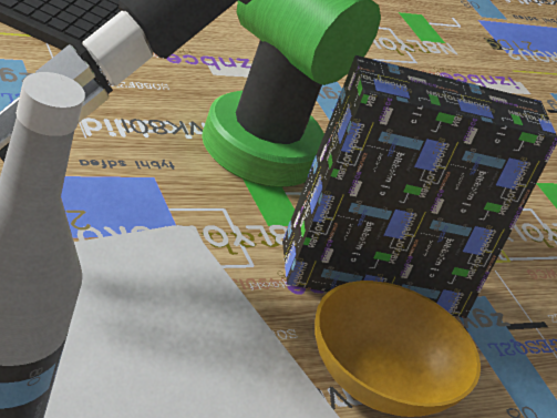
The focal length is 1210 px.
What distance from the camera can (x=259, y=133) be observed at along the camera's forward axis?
1.117 metres

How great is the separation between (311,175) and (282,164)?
0.102 meters

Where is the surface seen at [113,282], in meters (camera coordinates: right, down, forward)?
(-0.129, 0.057, 0.955)

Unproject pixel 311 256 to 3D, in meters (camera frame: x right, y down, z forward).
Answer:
(0.028, 0.039, 1.001)

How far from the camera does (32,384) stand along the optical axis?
668 millimetres

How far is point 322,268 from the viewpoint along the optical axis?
39.77 inches

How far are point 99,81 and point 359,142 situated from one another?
0.667 feet

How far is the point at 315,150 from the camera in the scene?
1133mm

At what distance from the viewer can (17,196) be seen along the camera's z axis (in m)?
0.609

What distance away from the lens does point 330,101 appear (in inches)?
50.71

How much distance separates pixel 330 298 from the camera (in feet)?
3.142

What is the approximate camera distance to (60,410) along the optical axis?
83.6 centimetres

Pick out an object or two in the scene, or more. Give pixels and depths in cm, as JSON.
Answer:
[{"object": "bowl", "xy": [395, 348], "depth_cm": 98.7}, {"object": "box", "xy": [416, 184], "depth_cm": 96.3}]

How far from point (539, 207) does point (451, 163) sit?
0.324m
